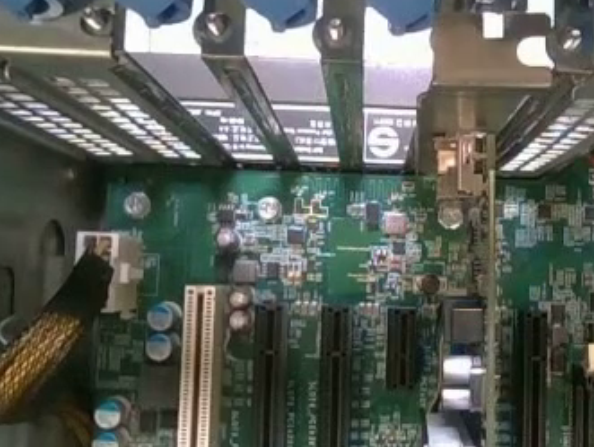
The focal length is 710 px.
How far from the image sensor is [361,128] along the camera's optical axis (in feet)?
0.576

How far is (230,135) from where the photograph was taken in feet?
0.633

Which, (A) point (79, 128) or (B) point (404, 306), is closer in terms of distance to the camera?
(A) point (79, 128)

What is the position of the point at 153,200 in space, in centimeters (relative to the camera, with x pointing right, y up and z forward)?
(-4.5, 0.7, 23.7)

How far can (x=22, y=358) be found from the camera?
164 mm

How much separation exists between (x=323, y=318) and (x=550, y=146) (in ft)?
0.295

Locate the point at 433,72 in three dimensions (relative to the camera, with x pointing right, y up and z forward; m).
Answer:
(0.025, 0.028, 0.127)

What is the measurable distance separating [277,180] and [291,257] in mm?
26

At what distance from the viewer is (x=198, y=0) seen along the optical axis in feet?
0.402

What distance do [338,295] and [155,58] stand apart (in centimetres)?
11.6

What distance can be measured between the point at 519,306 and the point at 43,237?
14.6 centimetres

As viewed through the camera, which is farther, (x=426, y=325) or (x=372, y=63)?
(x=426, y=325)

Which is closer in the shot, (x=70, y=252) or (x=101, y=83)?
(x=101, y=83)

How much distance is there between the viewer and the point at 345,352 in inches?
8.78

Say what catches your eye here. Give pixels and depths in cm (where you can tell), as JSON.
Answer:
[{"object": "motherboard", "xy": [368, 261], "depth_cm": 22.8}, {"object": "gpu", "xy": [478, 388]}]

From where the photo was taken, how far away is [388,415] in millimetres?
222

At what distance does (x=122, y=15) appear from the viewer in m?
0.125

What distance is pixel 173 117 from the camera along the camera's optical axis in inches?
6.82
